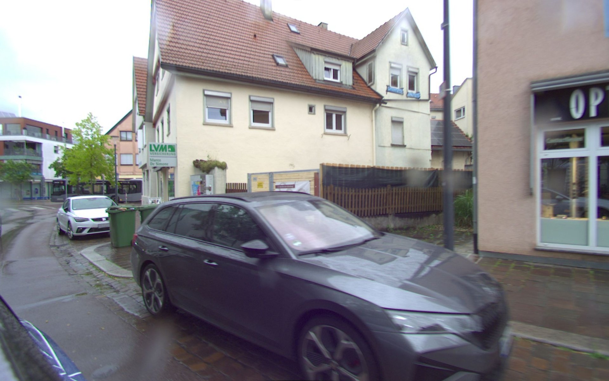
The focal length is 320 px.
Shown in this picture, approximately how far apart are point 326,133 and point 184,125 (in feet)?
20.5

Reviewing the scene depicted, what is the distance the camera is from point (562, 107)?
16.8 feet

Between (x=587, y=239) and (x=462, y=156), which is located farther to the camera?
(x=462, y=156)

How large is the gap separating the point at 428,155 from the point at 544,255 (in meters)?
13.5

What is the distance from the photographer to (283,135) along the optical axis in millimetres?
13778

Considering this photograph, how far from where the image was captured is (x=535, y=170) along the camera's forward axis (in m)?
5.33

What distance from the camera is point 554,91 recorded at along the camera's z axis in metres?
5.16

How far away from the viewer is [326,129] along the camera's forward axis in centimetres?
1495

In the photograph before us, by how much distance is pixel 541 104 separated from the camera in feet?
17.2

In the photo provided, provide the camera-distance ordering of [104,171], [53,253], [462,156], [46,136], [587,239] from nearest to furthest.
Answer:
[587,239], [53,253], [104,171], [462,156], [46,136]

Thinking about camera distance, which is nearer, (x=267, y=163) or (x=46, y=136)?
(x=267, y=163)

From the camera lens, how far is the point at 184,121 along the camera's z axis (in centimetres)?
1190

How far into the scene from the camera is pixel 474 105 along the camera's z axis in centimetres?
600

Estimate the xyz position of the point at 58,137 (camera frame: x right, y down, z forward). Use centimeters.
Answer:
(-4406, -917, 5782)

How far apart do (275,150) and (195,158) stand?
3.37 metres

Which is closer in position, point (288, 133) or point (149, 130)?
point (288, 133)

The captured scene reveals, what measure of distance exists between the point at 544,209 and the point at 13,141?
215 feet

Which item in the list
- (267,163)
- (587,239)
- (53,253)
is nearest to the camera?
(587,239)

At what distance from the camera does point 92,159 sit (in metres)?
21.2

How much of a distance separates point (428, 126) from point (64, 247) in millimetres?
17545

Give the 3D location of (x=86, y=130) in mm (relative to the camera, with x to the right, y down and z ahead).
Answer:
(-14106, -3767, 20921)

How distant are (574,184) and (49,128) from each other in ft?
232

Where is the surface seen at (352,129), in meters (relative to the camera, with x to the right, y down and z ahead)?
(2.59, -2.88, 15.52)
